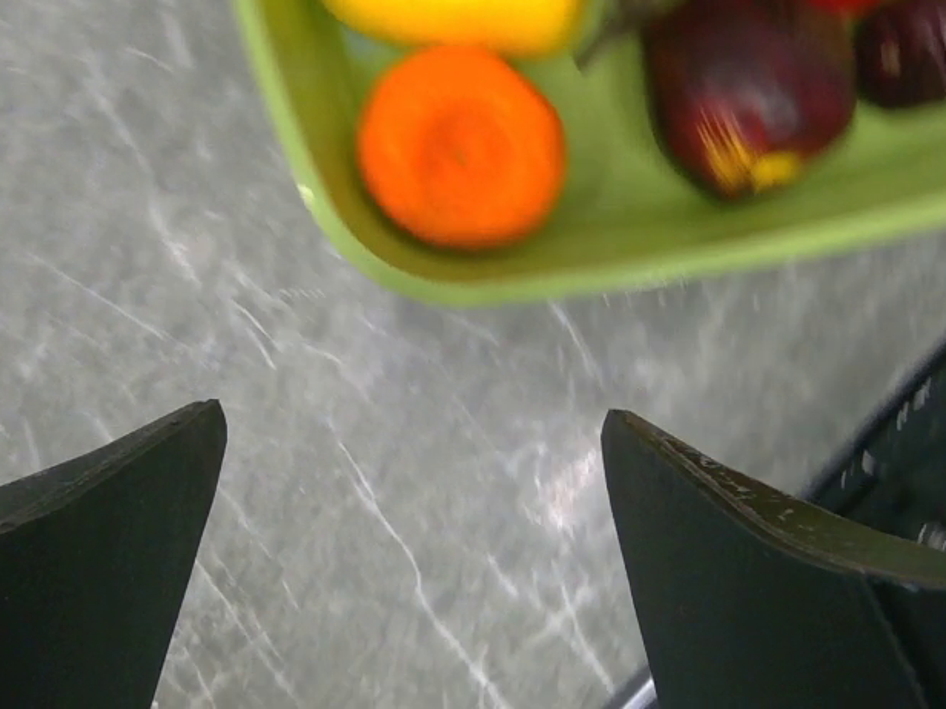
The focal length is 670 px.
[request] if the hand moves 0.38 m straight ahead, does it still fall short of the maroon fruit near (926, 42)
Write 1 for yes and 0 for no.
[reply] 0
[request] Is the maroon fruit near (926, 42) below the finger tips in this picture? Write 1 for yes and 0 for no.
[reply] 0.
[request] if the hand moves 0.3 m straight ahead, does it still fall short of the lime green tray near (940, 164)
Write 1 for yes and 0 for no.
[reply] 0
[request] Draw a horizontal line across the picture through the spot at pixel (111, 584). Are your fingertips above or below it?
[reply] In the picture, the fingertips are above the spot at pixel (111, 584).
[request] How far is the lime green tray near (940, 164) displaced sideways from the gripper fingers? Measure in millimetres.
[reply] My estimate is 204 mm to the right.
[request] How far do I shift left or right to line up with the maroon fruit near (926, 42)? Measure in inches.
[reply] About 7.4 in to the right, I think.
